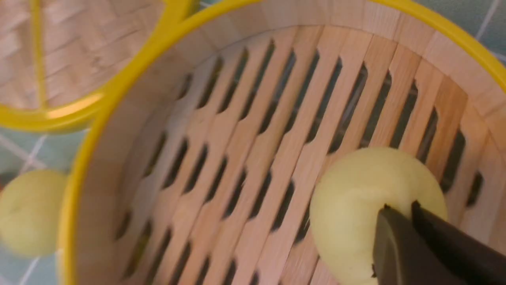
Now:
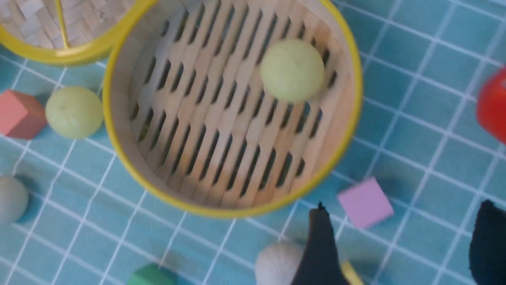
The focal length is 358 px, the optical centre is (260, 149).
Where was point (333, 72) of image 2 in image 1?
[476, 174]
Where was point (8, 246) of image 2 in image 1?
out of view
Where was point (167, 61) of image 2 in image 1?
[184, 139]
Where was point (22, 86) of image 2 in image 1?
out of view
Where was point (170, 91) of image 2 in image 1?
[184, 191]
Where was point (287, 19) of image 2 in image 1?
[386, 73]
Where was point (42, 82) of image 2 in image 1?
[8, 155]
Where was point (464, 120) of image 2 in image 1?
out of view
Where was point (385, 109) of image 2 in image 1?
out of view
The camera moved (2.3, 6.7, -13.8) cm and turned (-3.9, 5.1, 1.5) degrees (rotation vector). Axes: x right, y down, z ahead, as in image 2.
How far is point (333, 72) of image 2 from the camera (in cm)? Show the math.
In image 1: (476, 174)
Lens distortion: small
With the camera's turn undone = (476, 174) rotated by (3.9, -5.1, -1.5) degrees = (435, 144)
Shift in x = 435 - 333 = 102 px
Pixels from centre = 435 - 260 = 175 px
Depth = (focal length * move right - pixels from centre * move ahead) / shift = (358 * 2.3 - 175 * (-13.8)) / 102 = (823.4 - (-2415)) / 102 = 3238.4 / 102 = 31.7 cm
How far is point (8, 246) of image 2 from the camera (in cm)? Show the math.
In image 1: out of view, so can't triangulate
Depth ≈ 39.2 cm
